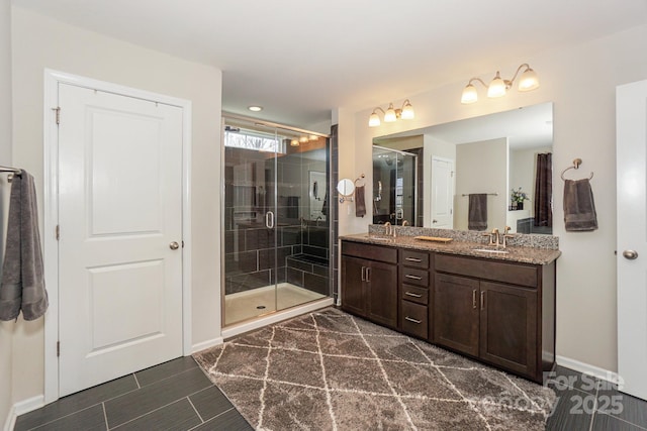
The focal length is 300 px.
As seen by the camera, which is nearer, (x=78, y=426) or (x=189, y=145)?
(x=78, y=426)

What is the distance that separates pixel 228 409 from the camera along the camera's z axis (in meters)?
1.85

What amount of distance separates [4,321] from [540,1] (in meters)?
3.37

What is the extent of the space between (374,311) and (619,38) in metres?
2.82

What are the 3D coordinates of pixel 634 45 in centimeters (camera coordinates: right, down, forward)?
(207, -113, 202)

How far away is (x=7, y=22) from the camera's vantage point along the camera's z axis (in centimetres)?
169

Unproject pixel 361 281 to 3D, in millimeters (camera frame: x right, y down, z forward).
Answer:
(398, 691, 3186)

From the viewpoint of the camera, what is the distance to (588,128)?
2.20 metres

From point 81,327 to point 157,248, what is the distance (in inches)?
26.8

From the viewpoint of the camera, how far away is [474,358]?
235 cm

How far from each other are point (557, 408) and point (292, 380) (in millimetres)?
1657

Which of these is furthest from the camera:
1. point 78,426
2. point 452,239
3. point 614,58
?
point 452,239

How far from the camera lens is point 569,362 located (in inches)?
89.7

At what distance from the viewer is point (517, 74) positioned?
2.49 metres

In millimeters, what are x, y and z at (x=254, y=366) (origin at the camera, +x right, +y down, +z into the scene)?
(-526, 1153, 2305)

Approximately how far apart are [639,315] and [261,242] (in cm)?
325

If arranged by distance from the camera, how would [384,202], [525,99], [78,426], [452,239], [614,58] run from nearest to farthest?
[78,426]
[614,58]
[525,99]
[452,239]
[384,202]

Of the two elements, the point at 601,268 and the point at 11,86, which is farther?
the point at 601,268

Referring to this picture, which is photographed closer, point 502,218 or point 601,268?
point 601,268

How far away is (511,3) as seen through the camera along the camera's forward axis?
177 cm

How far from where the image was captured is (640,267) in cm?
190

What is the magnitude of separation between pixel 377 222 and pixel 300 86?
1.74 m

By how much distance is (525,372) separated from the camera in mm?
2084
